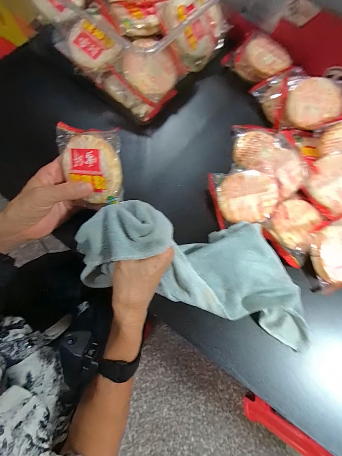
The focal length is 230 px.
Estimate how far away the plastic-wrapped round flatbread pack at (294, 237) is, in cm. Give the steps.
Edge pixels: (315, 207), (276, 252)
Actual span ≈ 8.9 cm
Span in the image = √((315 - 276)² + (252 - 207)²) = 60 px
Depth = focal length · actual span / span in the image = 230 · 8.9 / 60 = 34.1 cm
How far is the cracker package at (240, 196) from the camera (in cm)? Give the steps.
Edge pixels: (214, 196), (280, 196)
Actual span ≈ 9.7 cm
Span in the image = 280 - 214 = 66 px
Depth = focal length · actual span / span in the image = 230 · 9.7 / 66 = 33.8 cm
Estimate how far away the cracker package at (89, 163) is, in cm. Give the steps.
Edge pixels: (92, 129), (92, 205)
Actual span ≈ 8.7 cm
Span in the image = 205 - 129 = 76 px
Depth = focal length · actual span / span in the image = 230 · 8.7 / 76 = 26.3 cm
